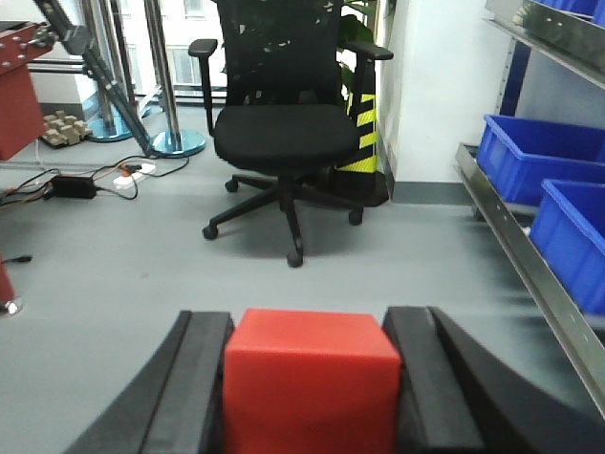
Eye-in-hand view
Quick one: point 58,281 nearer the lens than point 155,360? no
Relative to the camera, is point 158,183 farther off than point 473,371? yes
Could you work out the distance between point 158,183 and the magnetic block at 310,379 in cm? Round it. roughly 227 centimeters
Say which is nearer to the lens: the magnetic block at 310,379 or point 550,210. the magnetic block at 310,379
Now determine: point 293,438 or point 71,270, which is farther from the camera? point 71,270
